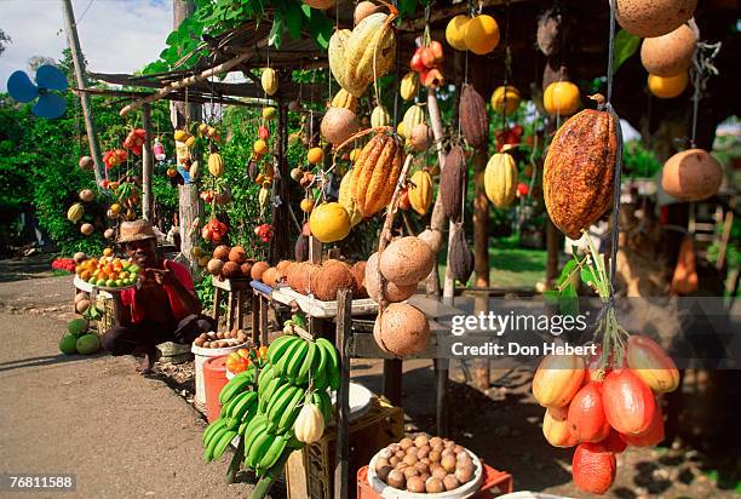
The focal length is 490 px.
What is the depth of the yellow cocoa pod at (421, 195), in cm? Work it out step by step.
Edges: (421, 169), (421, 215)
True span ≈ 26.0 cm
Span in the image = 215 − 169 = 46 px
Depth = focal length × true span ÷ span in the image = 490 × 26.0 ÷ 46 = 277.0 cm
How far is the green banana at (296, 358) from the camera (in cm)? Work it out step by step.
Edges: (300, 339), (293, 381)
True span ≈ 22.0 cm
Span in the image = √((300 − 293)² + (381 − 339)²) = 43 px
Depth = focal length × true span ÷ span in the image = 490 × 22.0 ÷ 43 = 250.7 cm
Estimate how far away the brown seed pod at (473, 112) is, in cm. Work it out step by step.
Edges: (473, 85), (473, 148)
True span ≈ 35.9 cm
Span in the image = 148 − 85 = 63 px
Depth = focal length × true span ÷ span in the image = 490 × 35.9 ÷ 63 = 279.2 cm
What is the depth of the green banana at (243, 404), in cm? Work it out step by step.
Edges: (254, 392), (232, 418)
True span ≈ 21.2 cm
Span in the image = √((254 − 232)² + (418 − 392)²) = 34 px
Depth = focal length × true span ÷ span in the image = 490 × 21.2 ÷ 34 = 305.5 cm
